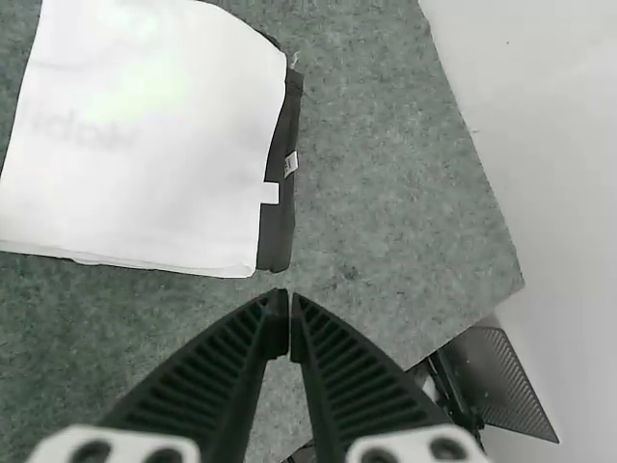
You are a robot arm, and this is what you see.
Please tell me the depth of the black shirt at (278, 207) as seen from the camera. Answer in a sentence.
The distance from the camera to the black shirt at (278, 207) is 0.28 meters.
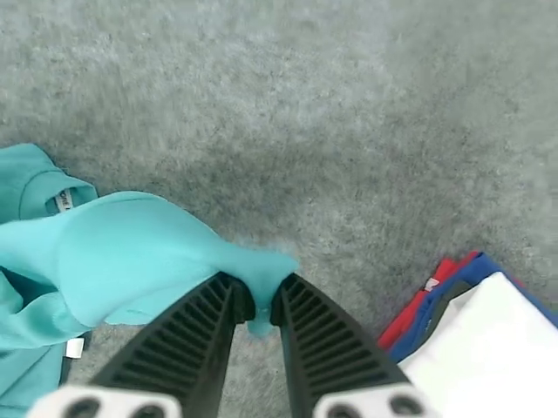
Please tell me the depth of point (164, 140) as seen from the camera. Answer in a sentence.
The distance from the camera to point (164, 140) is 0.28 meters.
